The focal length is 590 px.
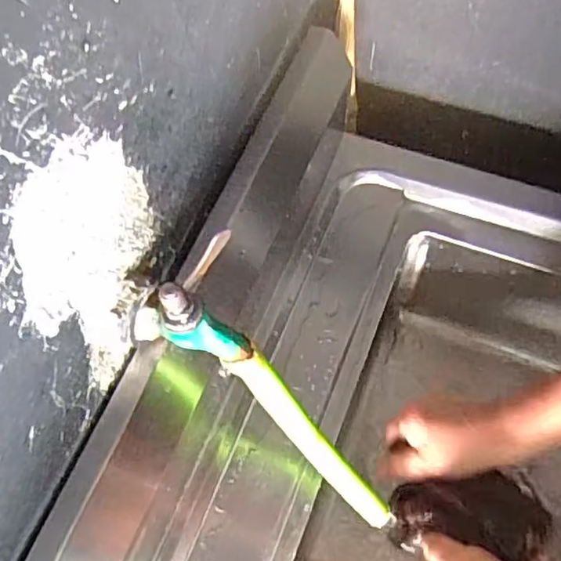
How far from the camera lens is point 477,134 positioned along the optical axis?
624 mm

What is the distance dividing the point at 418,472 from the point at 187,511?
17.9 centimetres

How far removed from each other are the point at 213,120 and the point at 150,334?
142mm

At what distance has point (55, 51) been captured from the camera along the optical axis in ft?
0.701

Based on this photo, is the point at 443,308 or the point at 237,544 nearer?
the point at 237,544

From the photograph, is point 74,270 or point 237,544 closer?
point 74,270

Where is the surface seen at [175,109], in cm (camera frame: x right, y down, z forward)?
(-5.7, -9.3, 32.1)

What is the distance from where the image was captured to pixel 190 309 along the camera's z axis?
0.300 metres

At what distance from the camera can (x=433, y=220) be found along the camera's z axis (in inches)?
20.92

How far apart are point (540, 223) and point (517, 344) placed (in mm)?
176

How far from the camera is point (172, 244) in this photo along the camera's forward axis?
37.4 centimetres

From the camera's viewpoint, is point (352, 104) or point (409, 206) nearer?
point (409, 206)

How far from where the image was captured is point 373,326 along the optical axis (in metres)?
0.491

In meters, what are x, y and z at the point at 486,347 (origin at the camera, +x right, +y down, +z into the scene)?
(0.228, 0.074, 0.654)

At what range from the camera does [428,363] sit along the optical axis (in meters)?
0.651

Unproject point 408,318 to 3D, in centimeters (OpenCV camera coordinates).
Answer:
(14.5, 4.3, 67.0)

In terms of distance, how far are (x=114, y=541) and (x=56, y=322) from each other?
33.4cm

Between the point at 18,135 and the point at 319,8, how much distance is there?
0.360m

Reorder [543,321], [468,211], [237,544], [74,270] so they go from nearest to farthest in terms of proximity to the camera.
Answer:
[74,270], [237,544], [468,211], [543,321]

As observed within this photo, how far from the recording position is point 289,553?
411mm

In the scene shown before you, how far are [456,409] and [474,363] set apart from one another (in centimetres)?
19.5

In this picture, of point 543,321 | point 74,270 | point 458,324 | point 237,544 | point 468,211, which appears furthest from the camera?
point 458,324

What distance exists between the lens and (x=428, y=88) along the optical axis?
24.01 inches
